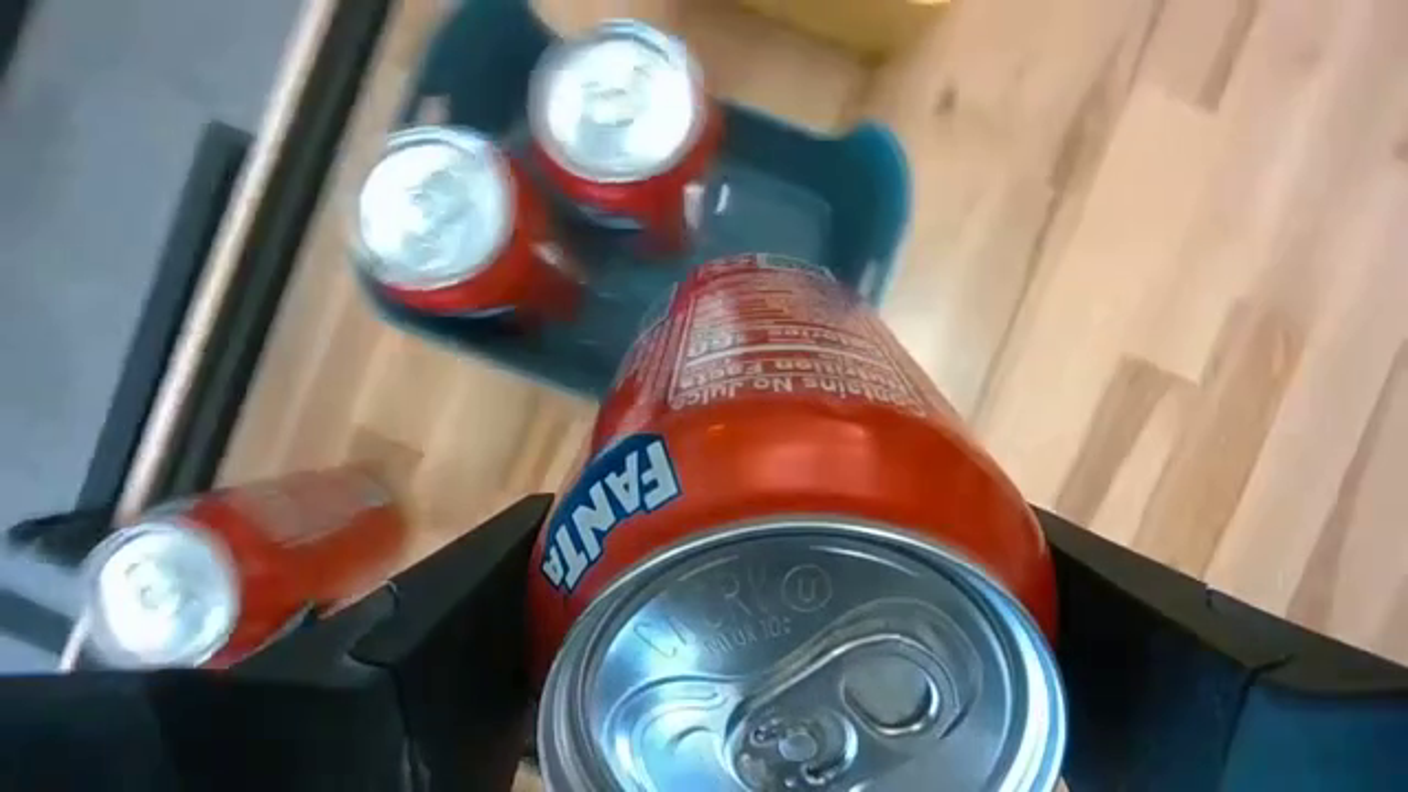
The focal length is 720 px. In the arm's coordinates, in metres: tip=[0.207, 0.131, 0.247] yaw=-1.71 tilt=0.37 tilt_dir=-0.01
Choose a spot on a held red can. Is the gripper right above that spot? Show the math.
Held red can: at (804, 548)
Where the gripper would land: (776, 527)
Gap right in the image: about 0.001 m
Gap up in the image: about 0.005 m, after correcting for the viewing angle (in raw pixels, the point is below the landing spot)
Image right, in the arm's axes = (cos(yaw), sin(yaw)) = (cos(-1.71), sin(-1.71)) = (-0.139, -0.990)
Image up, in the arm's axes = (-sin(yaw), cos(yaw)) = (0.990, -0.139)
Move = gap right * image right + gap up * image up = 0.001 * (-0.139, -0.990) + 0.005 * (0.990, -0.139) = (0.005, -0.002) m
Goal = tip + move = (0.207, 0.131) + (0.005, -0.002) = (0.212, 0.129) m
Length of the move = sqrt(0.005^2 + (-0.002)^2) = 0.005 m
Lined up (within 0.02 m)? 0.005 < 0.02, so yes
